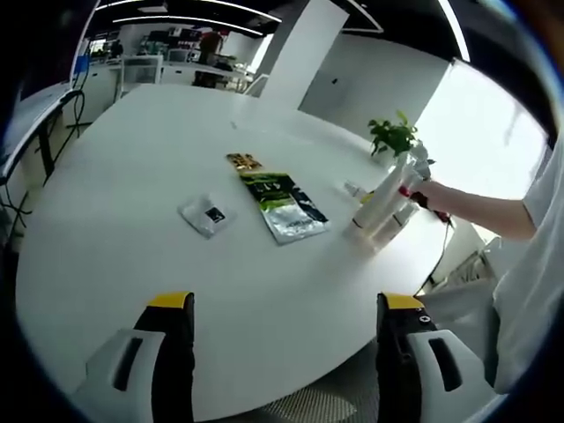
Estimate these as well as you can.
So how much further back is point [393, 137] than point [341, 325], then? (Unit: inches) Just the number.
26.2

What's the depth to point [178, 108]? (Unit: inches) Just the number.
18.4

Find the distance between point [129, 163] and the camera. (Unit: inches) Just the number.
9.2

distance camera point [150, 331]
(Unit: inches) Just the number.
2.1

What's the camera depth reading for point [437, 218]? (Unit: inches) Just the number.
33.6

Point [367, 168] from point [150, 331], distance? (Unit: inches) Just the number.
33.7

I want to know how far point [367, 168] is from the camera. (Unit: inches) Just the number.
29.9

